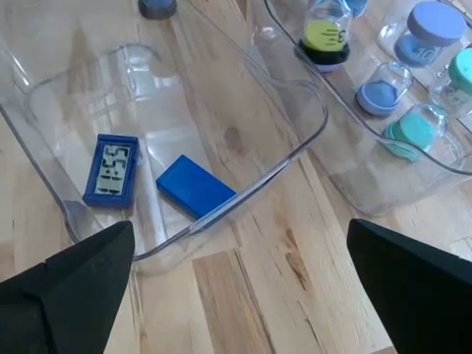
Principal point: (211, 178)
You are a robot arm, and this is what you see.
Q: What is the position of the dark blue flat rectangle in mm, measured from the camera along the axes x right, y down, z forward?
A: (-87, -6, 262)
